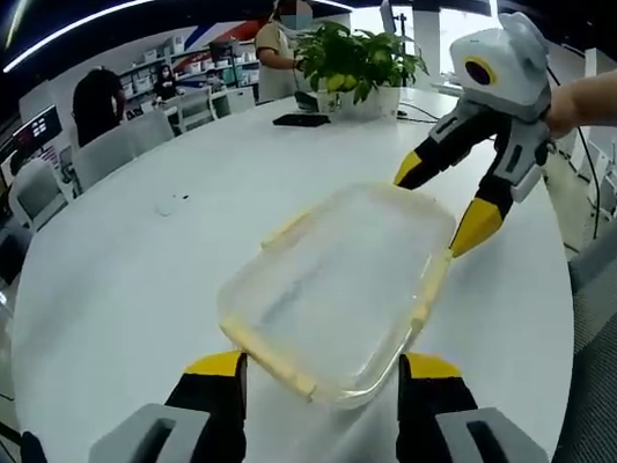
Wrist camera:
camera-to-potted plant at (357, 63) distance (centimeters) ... 55
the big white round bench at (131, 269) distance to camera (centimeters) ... 26
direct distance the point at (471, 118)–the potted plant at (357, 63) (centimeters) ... 54
